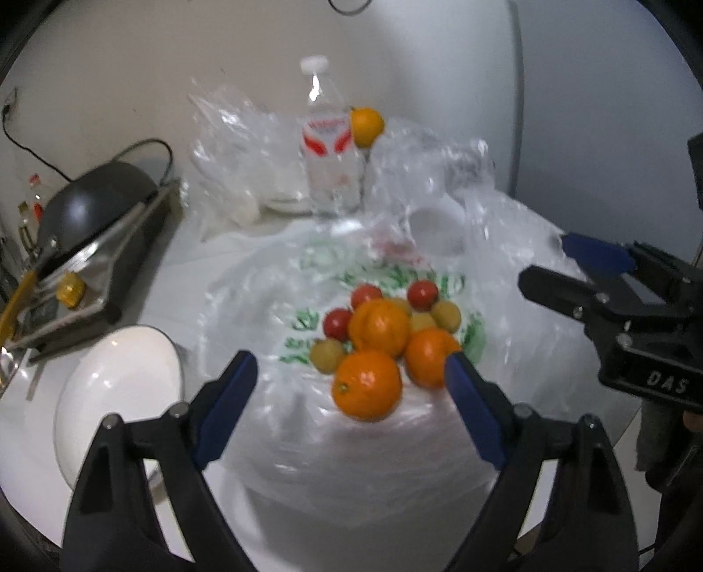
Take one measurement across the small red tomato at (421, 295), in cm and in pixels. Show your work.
True size ≈ 2.7 cm
Opposite edges: (407, 295), (438, 295)
Size in pixels = 438 - 407 = 31 px
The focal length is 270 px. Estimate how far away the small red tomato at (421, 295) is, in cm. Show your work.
Depth = focal length × true size / size in pixels = 270 × 2.7 / 31 = 23.5 cm
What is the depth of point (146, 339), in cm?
19.6
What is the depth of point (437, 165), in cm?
25.1
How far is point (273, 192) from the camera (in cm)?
36.2
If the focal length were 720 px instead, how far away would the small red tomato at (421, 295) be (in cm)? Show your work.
Depth = focal length × true size / size in pixels = 720 × 2.7 / 31 = 62.7 cm
